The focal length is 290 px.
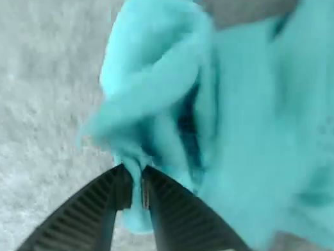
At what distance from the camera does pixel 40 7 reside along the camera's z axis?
15.6 cm

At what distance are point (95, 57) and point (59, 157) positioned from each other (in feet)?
0.238

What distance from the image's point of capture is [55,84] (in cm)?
17.3

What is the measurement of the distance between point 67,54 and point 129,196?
9.4 centimetres

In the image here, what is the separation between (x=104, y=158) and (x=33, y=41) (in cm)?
8.4

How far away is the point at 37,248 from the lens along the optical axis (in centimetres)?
8.0

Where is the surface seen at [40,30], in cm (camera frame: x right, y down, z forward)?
(-7.2, -5.4, 16.1)

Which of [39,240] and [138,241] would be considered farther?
[138,241]

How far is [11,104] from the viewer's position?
0.177 m

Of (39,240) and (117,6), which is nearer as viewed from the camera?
(39,240)

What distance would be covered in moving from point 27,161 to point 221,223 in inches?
5.84

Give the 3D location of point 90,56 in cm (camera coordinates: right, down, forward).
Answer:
(-4.5, -4.1, 16.8)

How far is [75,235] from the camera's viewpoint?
8.7 cm

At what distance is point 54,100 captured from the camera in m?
0.177

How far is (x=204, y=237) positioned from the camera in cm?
8.9

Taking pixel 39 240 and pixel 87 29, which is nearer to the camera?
pixel 39 240

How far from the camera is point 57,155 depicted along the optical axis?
191mm
